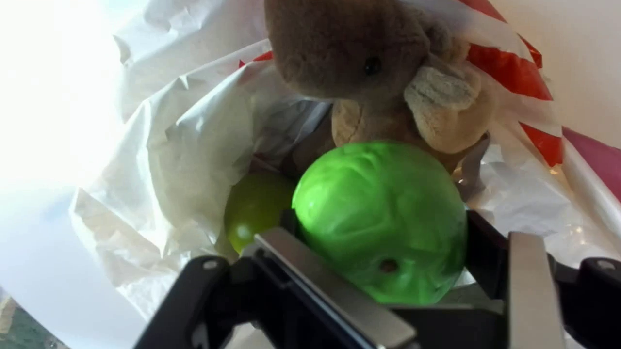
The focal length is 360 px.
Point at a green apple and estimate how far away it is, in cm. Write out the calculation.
Position in the image: (262, 193)
Endpoints: (224, 227), (289, 180)
Span in the image = √((289 − 224)² + (227 − 180)²) = 80 px
Actual span ≈ 5.3 cm
Distance from the camera = focal length × actual span ÷ span in the image = 360 × 5.3 ÷ 80 = 23.9 cm
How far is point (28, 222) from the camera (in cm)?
30.6
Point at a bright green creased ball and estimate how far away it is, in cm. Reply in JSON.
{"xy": [378, 205], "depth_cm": 12.8}
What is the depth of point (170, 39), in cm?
19.1
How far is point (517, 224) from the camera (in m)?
0.216
